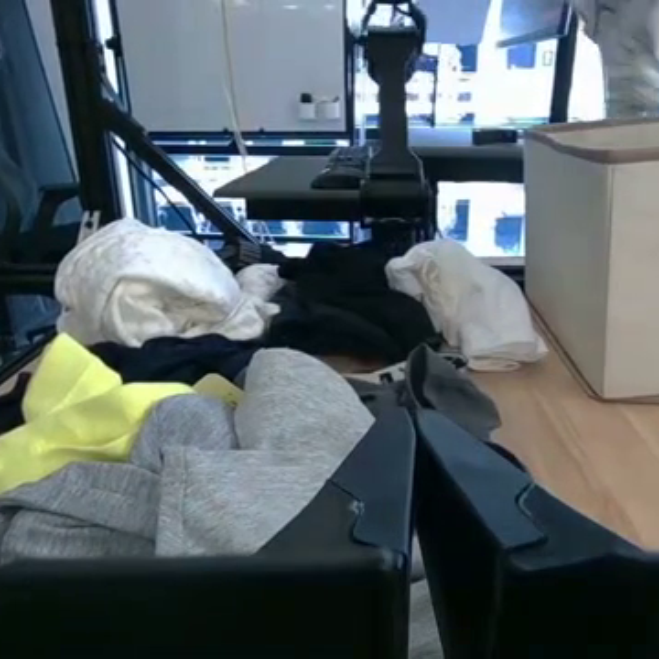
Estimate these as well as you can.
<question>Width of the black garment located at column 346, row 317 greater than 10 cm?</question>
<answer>yep</answer>
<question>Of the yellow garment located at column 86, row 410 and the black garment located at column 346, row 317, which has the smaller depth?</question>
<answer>yellow garment</answer>
